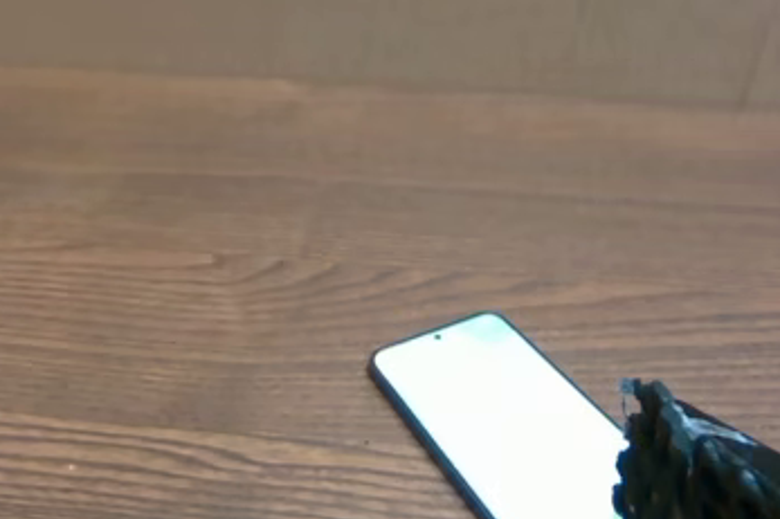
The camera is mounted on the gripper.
lateral and vertical gripper move to the phone @ (513,439) = Right: 3.7in, then down: 6.2in
TCP to the phone @ (513,439) along tool axis = 5.9in
